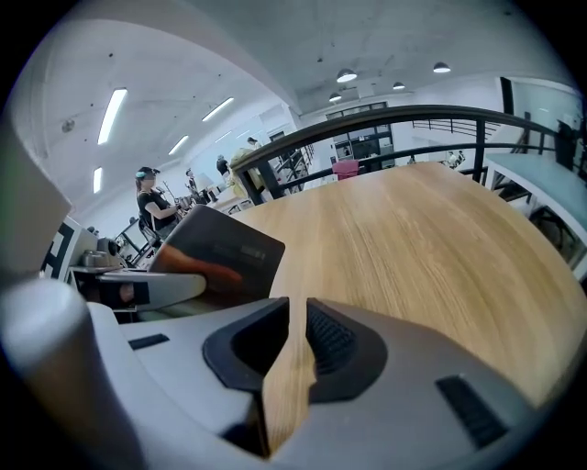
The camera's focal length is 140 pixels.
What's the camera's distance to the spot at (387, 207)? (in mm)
In this image, the depth of the spot at (387, 207) is roughly 329 millimeters.
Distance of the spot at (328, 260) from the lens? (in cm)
The spot at (328, 260) appears at a camera distance of 27.6 centimeters.
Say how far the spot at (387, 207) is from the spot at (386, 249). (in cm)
The Euclidean distance from the spot at (387, 207) to the spot at (386, 249) measures 15.3 centimeters.
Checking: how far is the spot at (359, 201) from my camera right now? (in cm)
From the lens, the spot at (359, 201) is about 39.8 centimeters away.
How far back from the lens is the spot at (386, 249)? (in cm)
The z-distance from the camera to the spot at (386, 249) is 23.9 centimeters.
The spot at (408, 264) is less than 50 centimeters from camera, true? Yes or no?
yes
